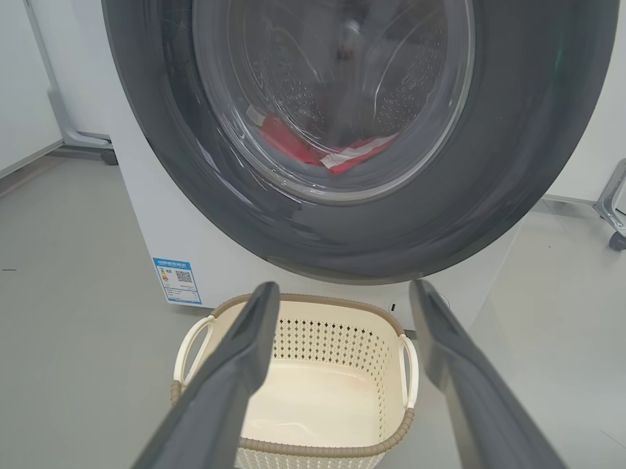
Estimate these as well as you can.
### is the surface at (x=5, y=82) closer than 57 centimetres to the camera
True or false?
False.

### is the clothes near (x=291, y=144) closer than 20 centimetres to the camera
True or false?
False.

### is the surface at (x=81, y=253) closer than 100 centimetres to the camera
True or false?
True.

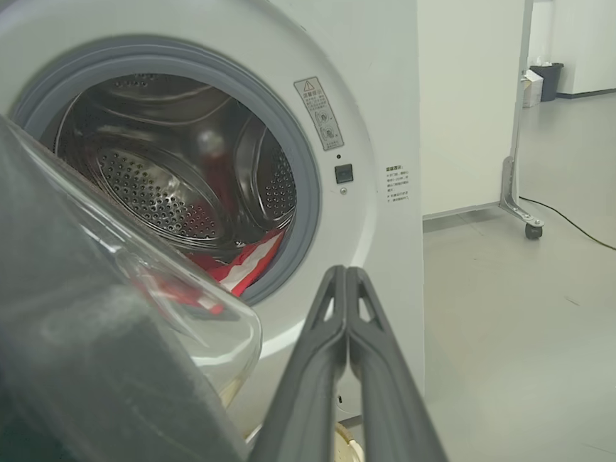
### is the surface at (x=596, y=207) closer than 200 centimetres to the camera
True or false?
True.

### is the surface at (x=543, y=401) closer than 80 centimetres to the camera
True or false?
True.

### is the surface at (x=153, y=43) closer than 53 centimetres to the camera
True or false?
True.

